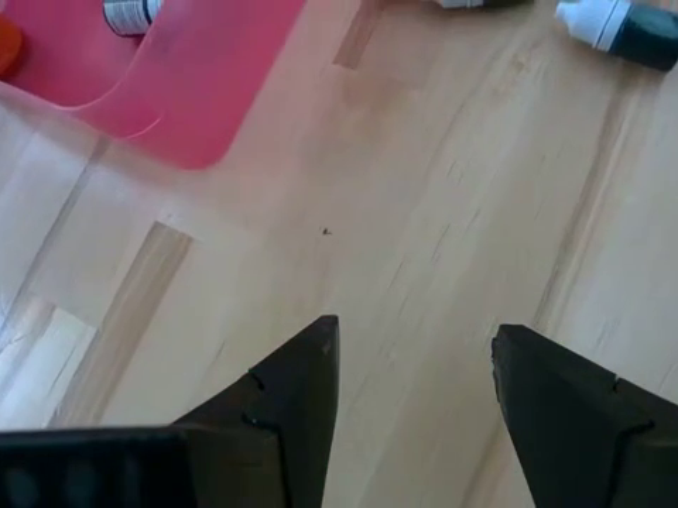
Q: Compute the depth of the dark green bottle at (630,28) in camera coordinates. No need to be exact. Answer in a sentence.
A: The dark green bottle at (630,28) appears at a camera distance of 15 centimeters.
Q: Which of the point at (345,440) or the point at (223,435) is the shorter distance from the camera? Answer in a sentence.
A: Of the point at (345,440) and the point at (223,435), the shallower in depth is the point at (223,435).
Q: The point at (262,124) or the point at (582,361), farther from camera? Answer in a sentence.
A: Comparing the point at (582,361) and the point at (262,124), the more distant object is the point at (262,124).
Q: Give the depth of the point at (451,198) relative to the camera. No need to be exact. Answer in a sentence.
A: The distance between the lens and the point at (451,198) is 18 centimeters.
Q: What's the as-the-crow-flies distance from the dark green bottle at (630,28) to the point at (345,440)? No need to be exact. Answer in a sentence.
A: The distance separating the dark green bottle at (630,28) and the point at (345,440) is roughly 18 centimeters.
